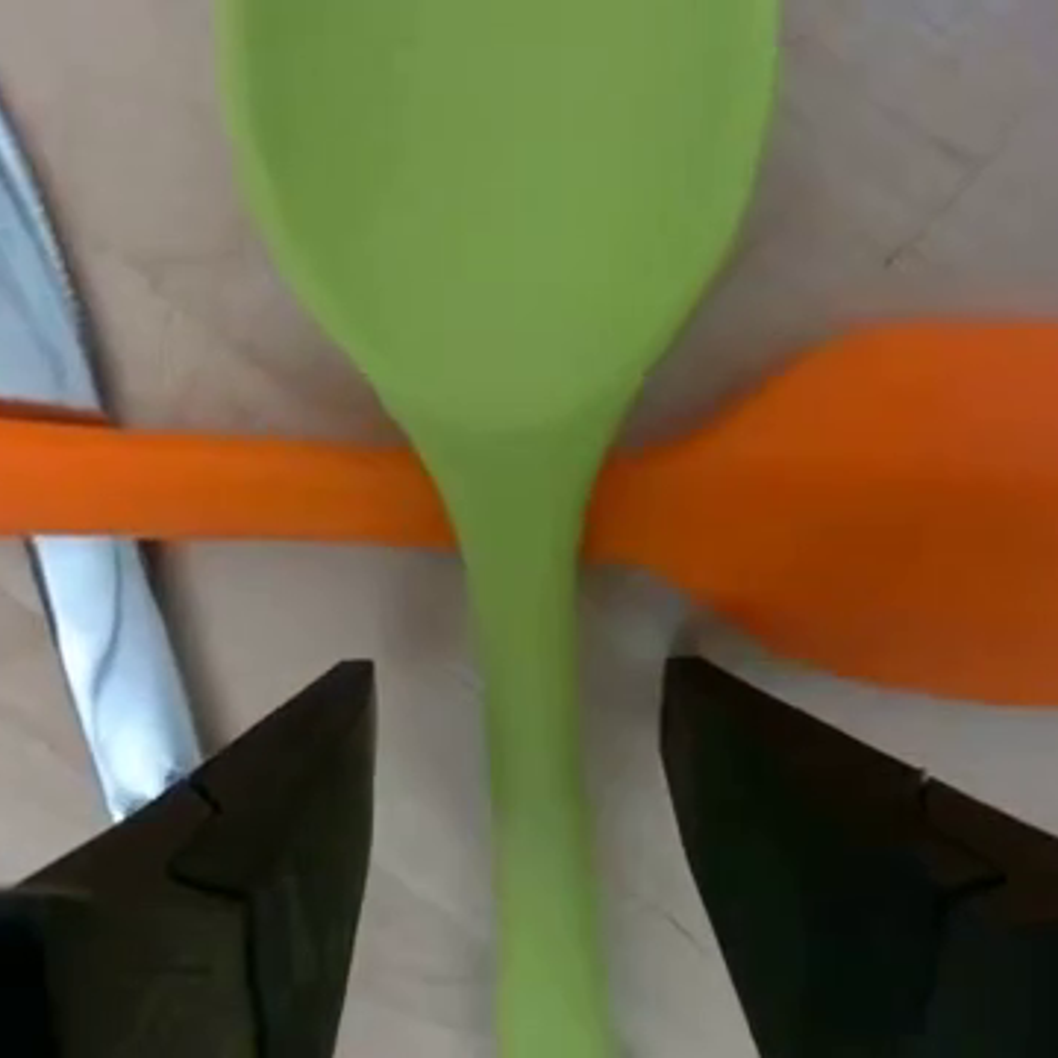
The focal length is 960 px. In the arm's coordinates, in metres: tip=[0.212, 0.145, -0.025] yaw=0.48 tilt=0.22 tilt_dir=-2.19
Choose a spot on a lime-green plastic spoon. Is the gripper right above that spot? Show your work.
Lime-green plastic spoon: pixel (504, 239)
Going straight down, the gripper lands at: (516, 699)
Error right in the image ≈ -0.003 m
Error up in the image ≈ 0.053 m
Image right, in the arm's axes = (cos(yaw), sin(yaw)) = (cos(0.48), sin(0.48)) = (0.887, 0.462)
Image up, in the arm's axes = (-sin(yaw), cos(yaw)) = (-0.462, 0.887)
Move = error right × image right + error up × image up = -0.003 × (0.887, 0.462) + 0.053 × (-0.462, 0.887) = (-0.027, 0.046) m
New position = tip + move = (0.212, 0.145) + (-0.027, 0.046) = (0.185, 0.191) m
Length of the move = √((-0.027)² + 0.046²) = 0.053 m
Lined up (within 0.02 m)? 0.053 ≥ 0.02, so no
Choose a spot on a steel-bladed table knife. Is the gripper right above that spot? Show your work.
Steel-bladed table knife: pixel (10, 274)
Going straight down, the gripper lands at: (516, 699)
Error right in the image ≈ -0.047 m
Error up in the image ≈ 0.048 m
Image right, in the arm's axes = (cos(yaw), sin(yaw)) = (cos(0.48), sin(0.48)) = (0.887, 0.462)
Image up, in the arm's axes = (-sin(yaw), cos(yaw)) = (-0.462, 0.887)
Move = error right × image right + error up × image up = -0.047 × (0.887, 0.462) + 0.048 × (-0.462, 0.887) = (-0.064, 0.021) m
New position = tip + move = (0.212, 0.145) + (-0.064, 0.021) = (0.148, 0.166) m
Length of the move = √((-0.064)² + 0.021²) = 0.067 m
Lined up (within 0.02 m)? 0.067 ≥ 0.02, so no
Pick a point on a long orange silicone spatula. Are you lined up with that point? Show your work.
Long orange silicone spatula: pixel (891, 515)
Going straight down, the gripper lands at: (516, 699)
Error right in the image ≈ 0.031 m
Error up in the image ≈ 0.031 m
Image right, in the arm's axes = (cos(yaw), sin(yaw)) = (cos(0.48), sin(0.48)) = (0.887, 0.462)
Image up, in the arm's axes = (-sin(yaw), cos(yaw)) = (-0.462, 0.887)
Move = error right × image right + error up × image up = 0.031 × (0.887, 0.462) + 0.031 × (-0.462, 0.887) = (0.013, 0.042) m
New position = tip + move = (0.212, 0.145) + (0.013, 0.042) = (0.225, 0.187) m
Length of the move = √(0.013² + 0.042²) = 0.044 m
Lined up (within 0.02 m)? 0.044 ≥ 0.02, so no
